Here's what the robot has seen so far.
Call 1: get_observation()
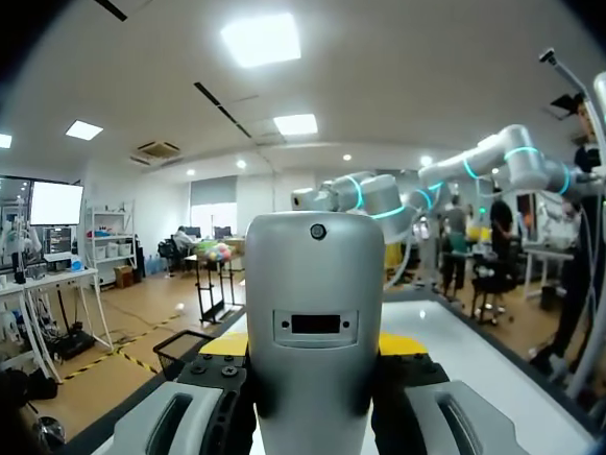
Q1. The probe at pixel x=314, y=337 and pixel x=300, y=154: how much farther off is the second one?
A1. 4.27 metres more distance.

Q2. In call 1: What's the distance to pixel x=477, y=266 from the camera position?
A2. Looks like 1.66 metres.

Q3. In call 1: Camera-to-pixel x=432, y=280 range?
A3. Maybe 1.98 metres.

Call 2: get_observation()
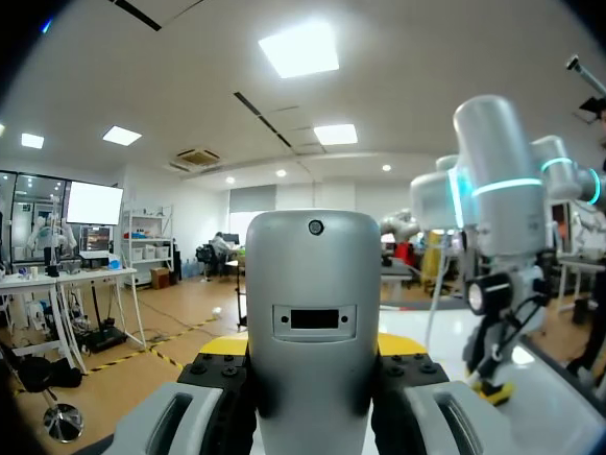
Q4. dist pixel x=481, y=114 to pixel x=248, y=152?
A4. 4.17 metres or so.

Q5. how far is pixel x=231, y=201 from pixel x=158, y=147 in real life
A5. My estimate is 2.90 metres.

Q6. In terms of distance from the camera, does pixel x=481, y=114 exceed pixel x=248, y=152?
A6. No.

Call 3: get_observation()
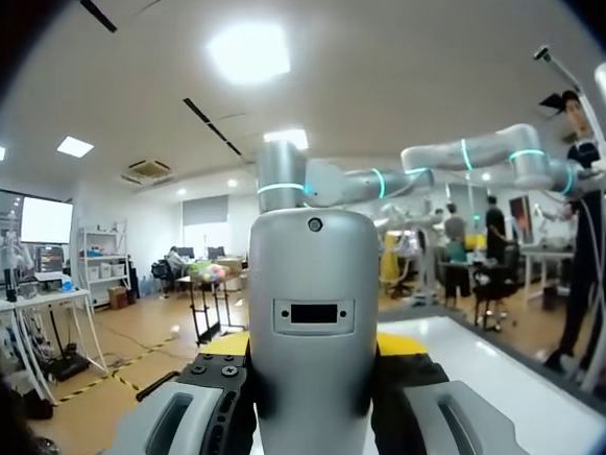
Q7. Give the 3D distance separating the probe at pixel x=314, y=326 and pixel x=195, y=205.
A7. 5.97 metres or so.

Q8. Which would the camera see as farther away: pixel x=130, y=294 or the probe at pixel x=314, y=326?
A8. Pixel x=130, y=294 sits farther back.

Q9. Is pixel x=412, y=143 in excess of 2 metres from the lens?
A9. Yes.

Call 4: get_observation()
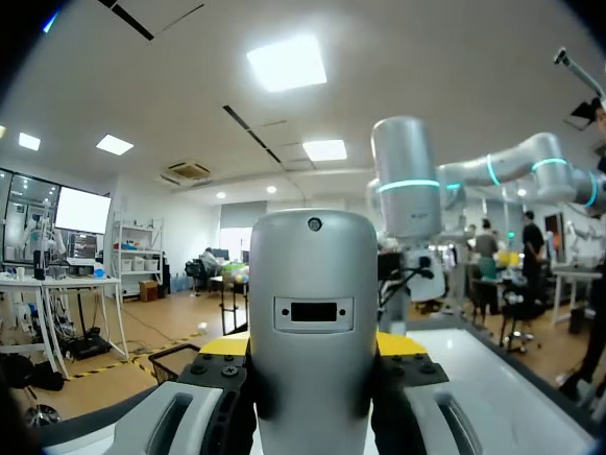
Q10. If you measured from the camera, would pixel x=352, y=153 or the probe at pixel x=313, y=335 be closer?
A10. The probe at pixel x=313, y=335, it seems.

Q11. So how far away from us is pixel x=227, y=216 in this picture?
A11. 5.76 metres from the camera.

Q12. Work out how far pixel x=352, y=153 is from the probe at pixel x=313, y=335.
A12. It's about 3.65 metres.

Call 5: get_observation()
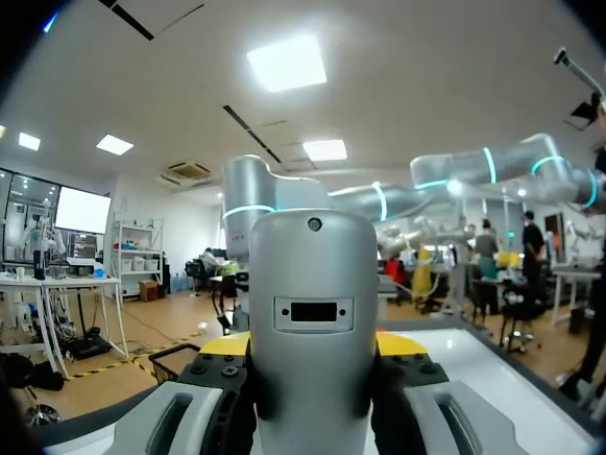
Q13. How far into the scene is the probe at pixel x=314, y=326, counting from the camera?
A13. 0.07 metres from the camera.

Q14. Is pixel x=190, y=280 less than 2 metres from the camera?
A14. No.

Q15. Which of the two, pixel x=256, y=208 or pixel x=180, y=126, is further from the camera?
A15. Pixel x=180, y=126 is more distant.

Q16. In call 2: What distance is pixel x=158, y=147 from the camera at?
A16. Roughly 3.12 metres from the viewpoint.

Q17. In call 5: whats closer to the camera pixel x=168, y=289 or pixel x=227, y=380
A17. pixel x=227, y=380

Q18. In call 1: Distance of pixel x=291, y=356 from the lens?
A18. About 0.07 metres from the camera.

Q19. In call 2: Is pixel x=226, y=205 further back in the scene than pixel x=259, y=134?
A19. Yes.

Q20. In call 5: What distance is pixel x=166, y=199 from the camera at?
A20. Estimated at 4.50 metres.

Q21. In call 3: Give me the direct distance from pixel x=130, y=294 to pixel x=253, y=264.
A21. Roughly 5.04 metres.

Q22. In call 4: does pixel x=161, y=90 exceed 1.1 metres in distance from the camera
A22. Yes.

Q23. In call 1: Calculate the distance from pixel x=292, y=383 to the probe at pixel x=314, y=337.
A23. About 0.02 metres, straight-line.

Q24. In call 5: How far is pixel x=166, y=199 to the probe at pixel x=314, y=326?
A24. My estimate is 5.54 metres.

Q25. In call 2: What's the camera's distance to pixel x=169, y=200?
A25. About 4.43 metres from the camera.

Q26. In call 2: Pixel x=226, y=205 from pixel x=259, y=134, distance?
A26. approx 3.31 metres

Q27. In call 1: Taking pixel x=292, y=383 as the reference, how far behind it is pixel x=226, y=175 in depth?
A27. 5.25 metres farther.

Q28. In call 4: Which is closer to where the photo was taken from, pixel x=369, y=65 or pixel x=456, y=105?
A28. Pixel x=369, y=65 is the nearer one.

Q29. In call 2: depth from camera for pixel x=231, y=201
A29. It's about 5.87 metres away.

